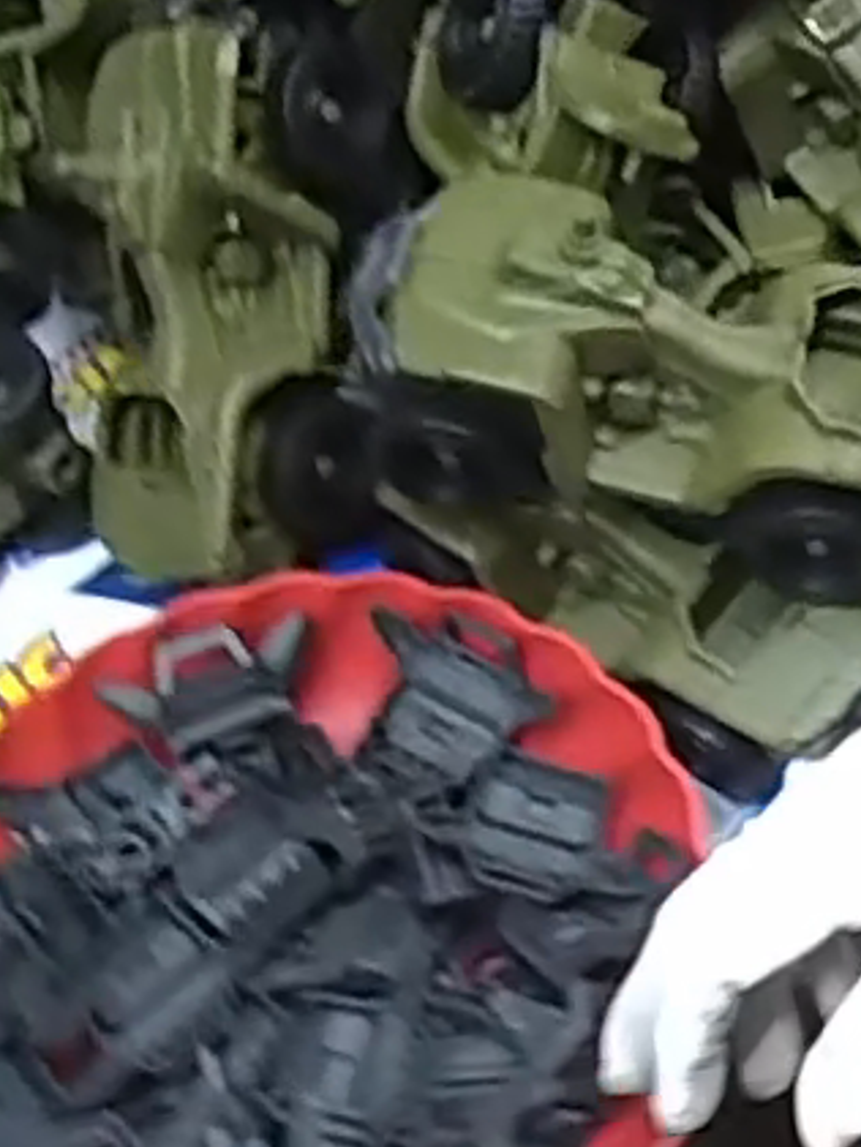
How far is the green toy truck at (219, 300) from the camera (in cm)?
52.1
